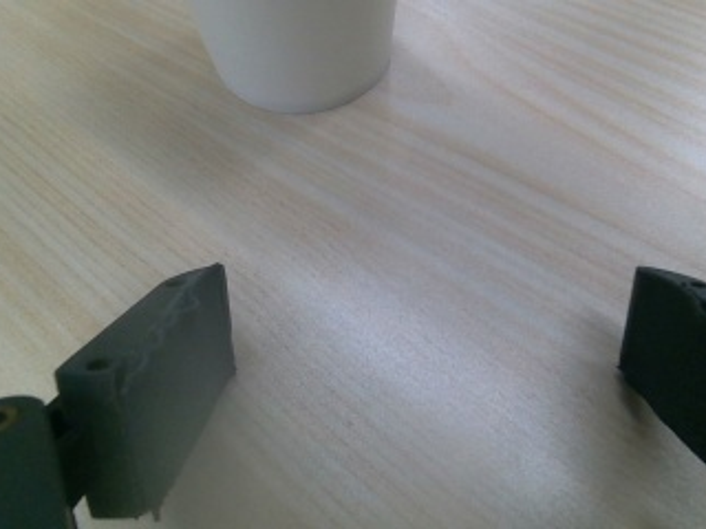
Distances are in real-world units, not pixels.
The distance from pixel [102, 221] to pixel [387, 254] is 74 millimetres.
Straight-line distance, pixel [144, 76] to pixel [118, 199]: 47 millimetres.
From the viewpoint of this photo, pixel [358, 82] is 140 millimetres away.
Relative to the camera, pixel [118, 199] sits at a depth of 131 millimetres.
